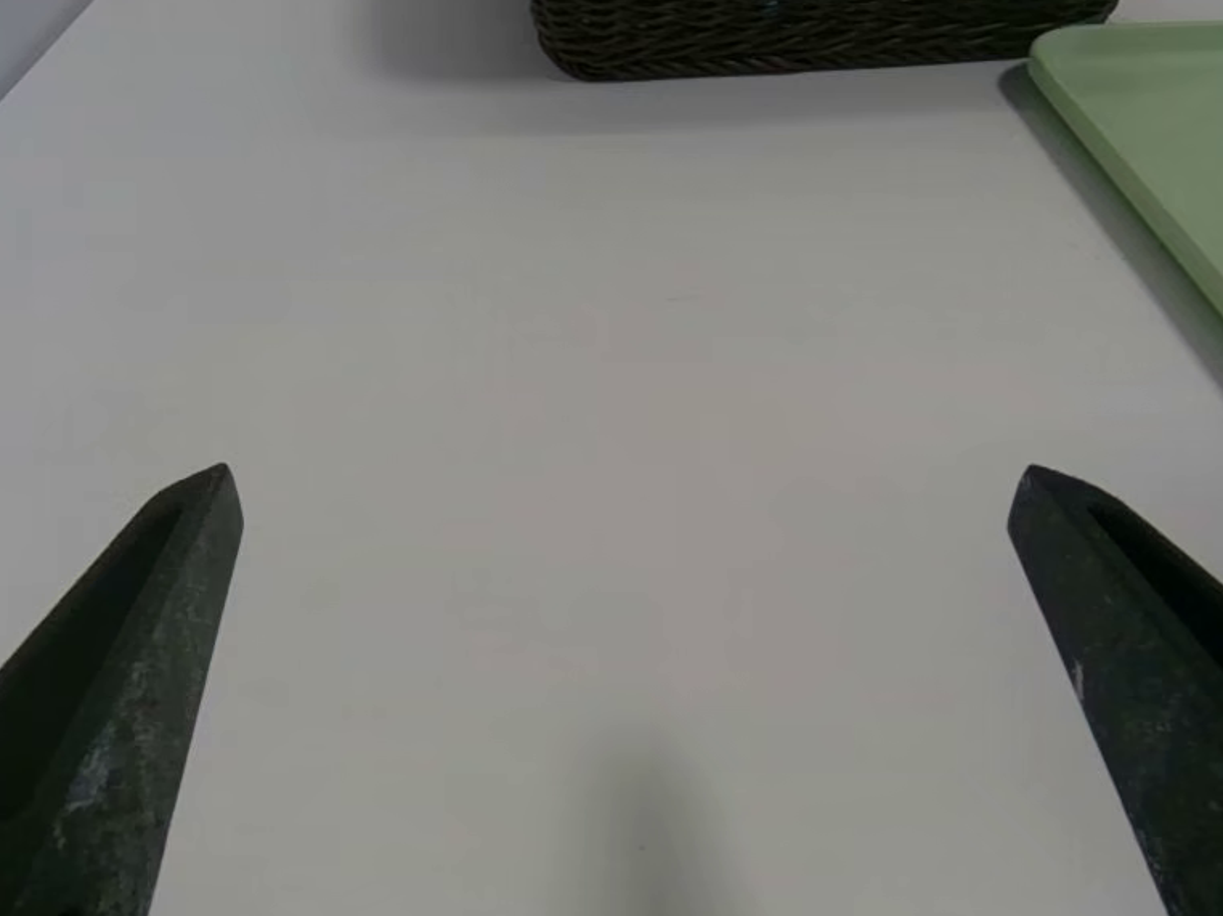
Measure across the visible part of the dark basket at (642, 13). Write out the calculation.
Physical size ≈ 22.6 cm
Opposite edges: (533, 16), (1103, 16)
Size in pixels = 1103 - 533 = 570 px
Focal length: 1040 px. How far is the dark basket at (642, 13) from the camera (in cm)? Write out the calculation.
Depth = focal length × physical size / size in pixels = 1040 × 22.6 / 570 = 41.2 cm
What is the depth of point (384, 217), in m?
0.354
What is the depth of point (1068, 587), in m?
0.107
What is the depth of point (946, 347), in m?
0.293
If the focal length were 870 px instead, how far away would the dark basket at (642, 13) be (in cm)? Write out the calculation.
Depth = focal length × physical size / size in pixels = 870 × 22.6 / 570 = 34.5 cm
